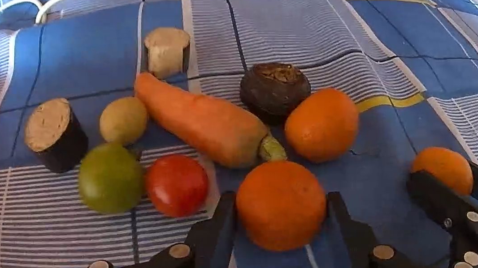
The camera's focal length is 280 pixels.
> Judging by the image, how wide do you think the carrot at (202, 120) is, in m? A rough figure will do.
0.03
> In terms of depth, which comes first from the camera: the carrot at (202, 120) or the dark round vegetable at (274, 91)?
carrot
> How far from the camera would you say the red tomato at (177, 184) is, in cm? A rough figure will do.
11
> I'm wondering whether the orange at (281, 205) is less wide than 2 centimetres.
No.
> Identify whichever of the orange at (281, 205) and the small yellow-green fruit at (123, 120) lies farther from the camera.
small yellow-green fruit
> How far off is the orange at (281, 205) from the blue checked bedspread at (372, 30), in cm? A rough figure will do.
22
